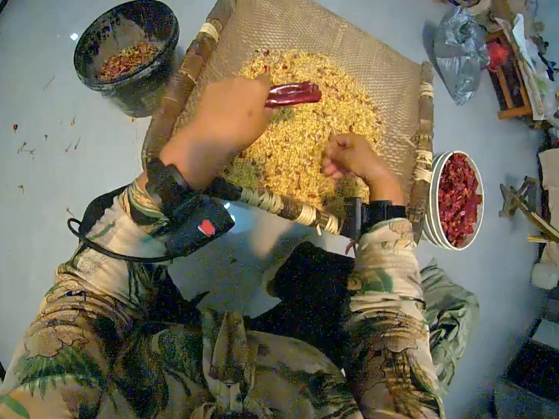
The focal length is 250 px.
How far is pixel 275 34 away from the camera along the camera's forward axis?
1.530 ft

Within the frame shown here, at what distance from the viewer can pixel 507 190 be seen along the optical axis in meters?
1.18

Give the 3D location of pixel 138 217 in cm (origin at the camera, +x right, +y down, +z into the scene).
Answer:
(-13.5, 0.7, 20.9)

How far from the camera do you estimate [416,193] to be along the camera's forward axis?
1.588ft

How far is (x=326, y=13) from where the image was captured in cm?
49.4

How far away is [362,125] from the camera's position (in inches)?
20.28

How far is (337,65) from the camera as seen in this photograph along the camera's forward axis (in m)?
0.52

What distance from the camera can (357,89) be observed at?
53.5 centimetres

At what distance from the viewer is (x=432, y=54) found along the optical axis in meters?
0.90

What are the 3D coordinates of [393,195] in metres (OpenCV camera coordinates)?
(0.173, -0.022, 0.346)

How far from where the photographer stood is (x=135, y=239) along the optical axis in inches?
8.12
